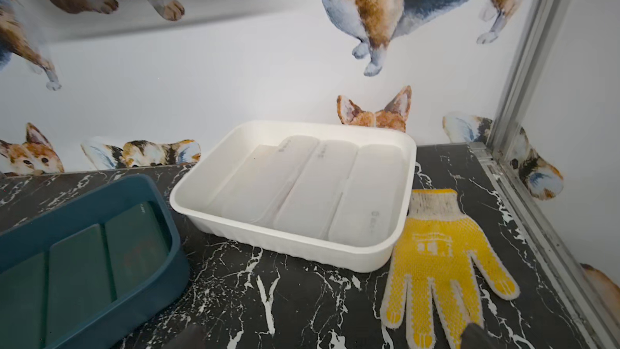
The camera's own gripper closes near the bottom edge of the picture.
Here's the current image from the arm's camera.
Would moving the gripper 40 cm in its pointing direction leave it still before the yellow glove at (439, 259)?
No
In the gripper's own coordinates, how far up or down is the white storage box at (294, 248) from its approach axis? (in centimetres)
Down: 12.7 cm
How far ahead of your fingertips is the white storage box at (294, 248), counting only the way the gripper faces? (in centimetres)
20.7 cm
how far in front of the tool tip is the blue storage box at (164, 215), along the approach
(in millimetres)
247 mm
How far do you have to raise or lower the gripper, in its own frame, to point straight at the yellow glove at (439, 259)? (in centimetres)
Down: 14.4 cm
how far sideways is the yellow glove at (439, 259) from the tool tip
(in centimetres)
Right: 13.9 cm
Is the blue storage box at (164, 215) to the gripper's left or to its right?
Left
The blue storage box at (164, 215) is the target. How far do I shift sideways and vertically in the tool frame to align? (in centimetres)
Left: 23.8 cm, down: 10.7 cm
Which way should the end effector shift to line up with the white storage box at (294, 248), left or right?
Left
